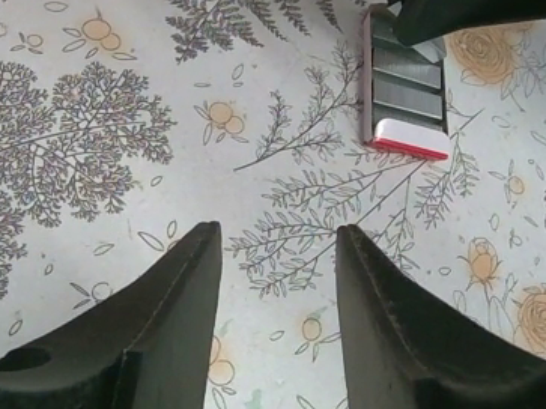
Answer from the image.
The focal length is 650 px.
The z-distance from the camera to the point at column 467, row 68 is 324 mm.
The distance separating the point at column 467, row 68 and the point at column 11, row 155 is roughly 220 mm.
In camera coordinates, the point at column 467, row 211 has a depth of 297 mm.
